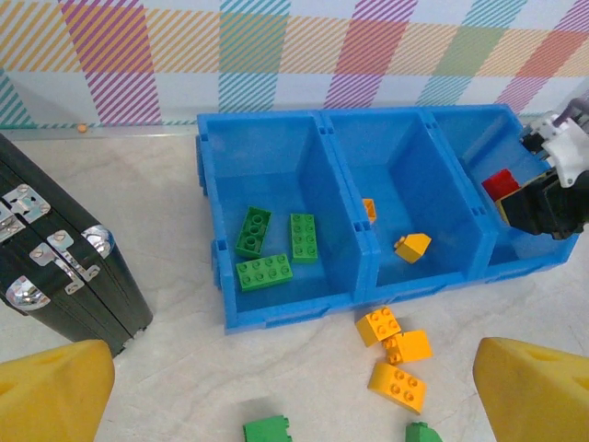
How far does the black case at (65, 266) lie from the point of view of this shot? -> That's 20.9 centimetres.
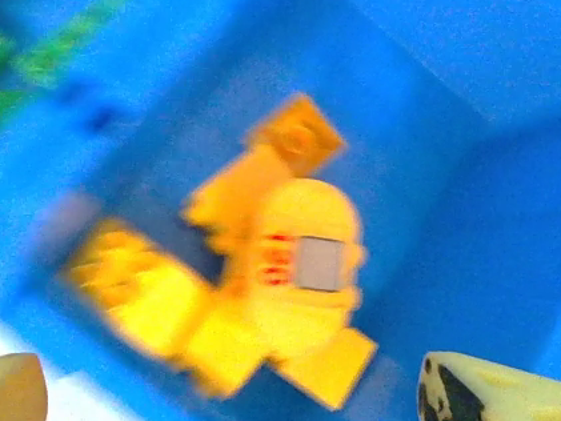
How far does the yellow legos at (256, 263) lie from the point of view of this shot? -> That's 18.3 centimetres.
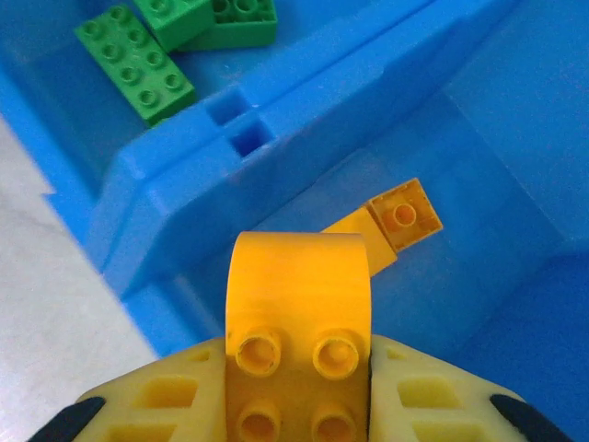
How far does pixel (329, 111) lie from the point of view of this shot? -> That's 10.5 centimetres.
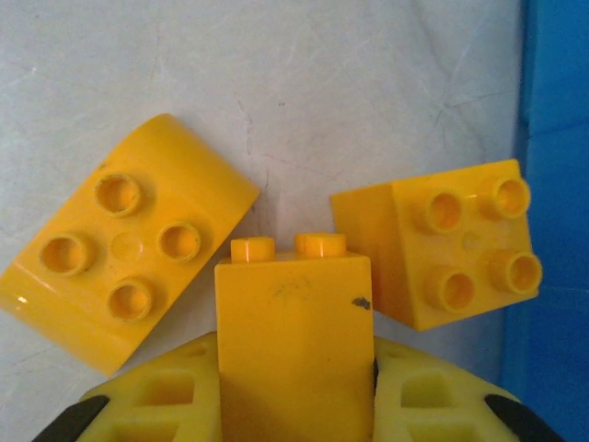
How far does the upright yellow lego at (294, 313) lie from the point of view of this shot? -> That's 6.9 centimetres.
